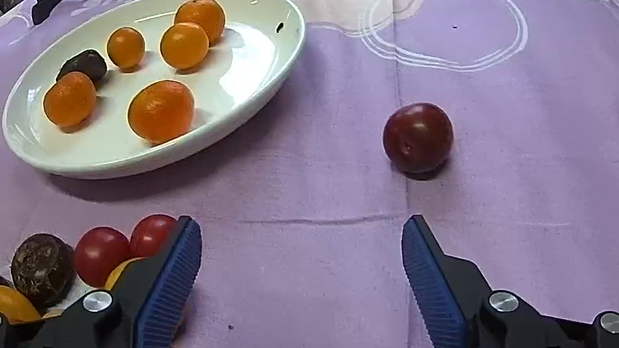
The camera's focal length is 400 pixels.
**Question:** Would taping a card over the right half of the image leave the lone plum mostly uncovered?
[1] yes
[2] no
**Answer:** 2

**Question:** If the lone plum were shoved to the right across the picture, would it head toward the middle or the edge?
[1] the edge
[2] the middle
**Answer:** 1

